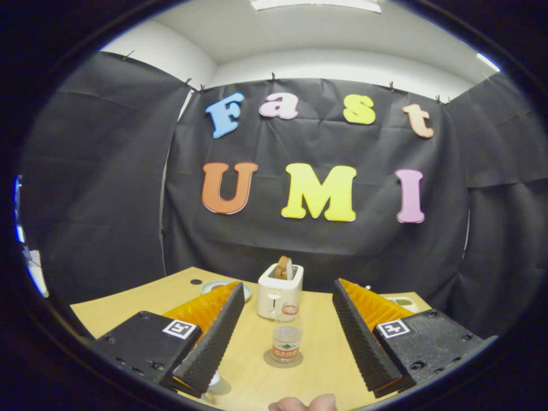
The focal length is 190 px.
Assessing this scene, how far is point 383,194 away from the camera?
30.38 inches

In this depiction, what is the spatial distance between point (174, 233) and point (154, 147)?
0.657m

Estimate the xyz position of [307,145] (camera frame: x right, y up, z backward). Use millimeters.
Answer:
(173, 364, -924)

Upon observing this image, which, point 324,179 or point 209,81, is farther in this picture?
point 209,81

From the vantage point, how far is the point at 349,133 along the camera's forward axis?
878mm

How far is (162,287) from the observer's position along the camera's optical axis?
2.060ft

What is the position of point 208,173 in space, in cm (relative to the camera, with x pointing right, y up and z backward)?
(-39.5, 22.2, -105.9)

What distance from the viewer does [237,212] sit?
0.963 metres

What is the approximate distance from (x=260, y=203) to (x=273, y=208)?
0.248 feet

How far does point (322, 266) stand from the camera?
2.647 feet

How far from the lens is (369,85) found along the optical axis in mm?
889

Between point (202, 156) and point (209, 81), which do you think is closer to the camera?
point (202, 156)

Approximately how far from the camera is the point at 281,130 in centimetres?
98.0

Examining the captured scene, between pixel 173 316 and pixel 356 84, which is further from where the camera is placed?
pixel 356 84

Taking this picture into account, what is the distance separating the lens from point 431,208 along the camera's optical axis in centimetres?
69.2

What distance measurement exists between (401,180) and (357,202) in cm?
27.5

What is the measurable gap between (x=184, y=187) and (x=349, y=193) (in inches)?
37.14

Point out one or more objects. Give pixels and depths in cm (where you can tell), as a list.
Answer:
- white toaster (279, 291): 48.9 cm
- wooden table (145, 302): 47.3 cm
- small clear bottle (287, 337)
- round brown coaster (273, 362)
- pale plate (214, 286)
